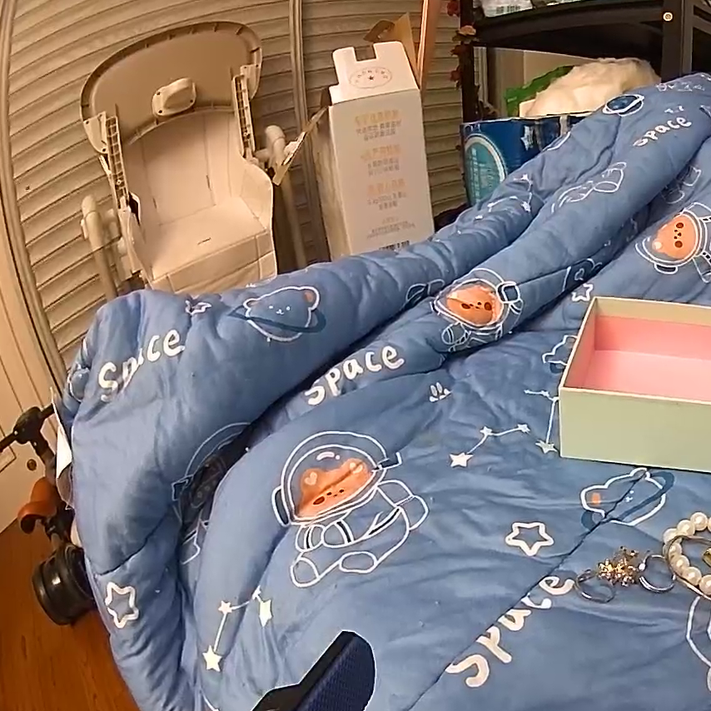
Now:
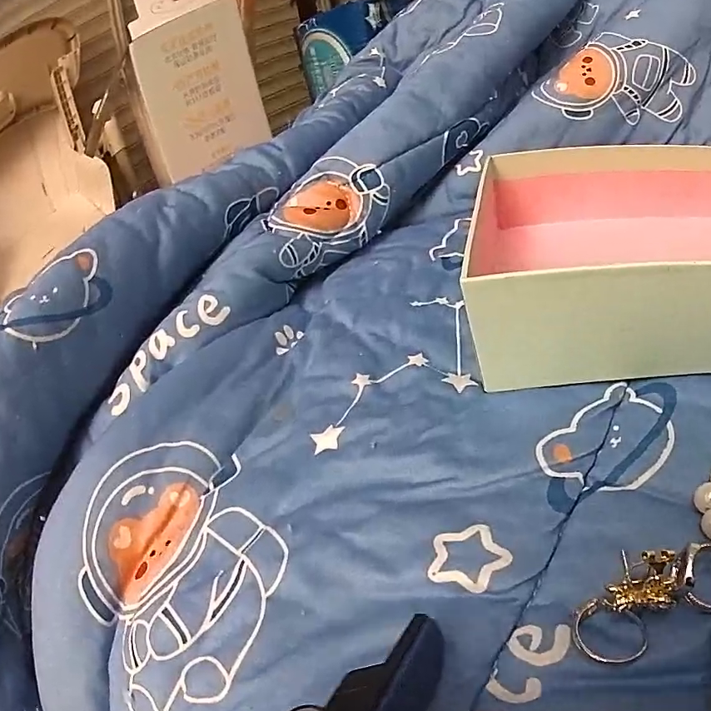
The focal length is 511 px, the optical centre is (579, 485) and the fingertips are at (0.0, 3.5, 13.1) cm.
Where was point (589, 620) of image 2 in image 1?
[586, 581]
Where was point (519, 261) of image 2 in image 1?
[602, 376]
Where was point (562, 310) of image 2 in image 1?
[616, 418]
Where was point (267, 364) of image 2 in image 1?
[424, 404]
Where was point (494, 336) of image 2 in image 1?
[571, 425]
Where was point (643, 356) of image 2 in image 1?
[661, 455]
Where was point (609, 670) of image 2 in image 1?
[590, 605]
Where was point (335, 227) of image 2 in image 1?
[481, 322]
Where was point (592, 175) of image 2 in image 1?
[665, 322]
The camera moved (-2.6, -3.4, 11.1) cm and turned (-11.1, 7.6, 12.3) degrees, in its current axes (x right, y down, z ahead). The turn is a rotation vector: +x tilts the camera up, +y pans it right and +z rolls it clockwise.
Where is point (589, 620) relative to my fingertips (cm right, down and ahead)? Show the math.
In image 1: (586, 581)
Lens distortion: small
Without the rotation = (586, 581) rotated by (11.1, -7.6, -12.3) degrees = (528, 485)
Disparity in y = 485 − 620 = -135 px
Pixels from centre = 485 − 485 = 0 px
Depth = (focal length × move down − pixels from centre × move ahead) / disparity = (511 × (-3.4) − 0 × 11.1) / (-135) = (-1737.4 − 0) / (-135) = -1737.4 / (-135) = 12.9 cm
Right of the camera = (x − centre x) × depth / focal length = (589 − 579) × 12.9 / 511 = 0.3 cm
Down from the camera = (y − centre y) × depth / focal length = (620 − 485) × 12.9 / 511 = 3.4 cm
From the fingertips = (right, down, depth) − fingertips = (0.3, 3.4, 12.9) − (0.0, 3.5, 13.1) = (0.3, -0.1, -0.2) cm
Is that point where the fingertips would close? yes
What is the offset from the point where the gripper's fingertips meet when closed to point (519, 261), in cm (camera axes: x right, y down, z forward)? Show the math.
In image 1: (602, 376)
Lens distortion: too large to triangulate
Estimated depth ≈ 24.4 cm
Right of the camera ≈ -3.1 cm
Down from the camera ≈ -11.5 cm
From the fingertips = (right, down, depth) − fingertips = (-3.1, -11.5, 24.4) − (0.0, 3.5, 13.1) = (-3.1, -15.0, 11.3) cm
Is that point where the fingertips would close? no
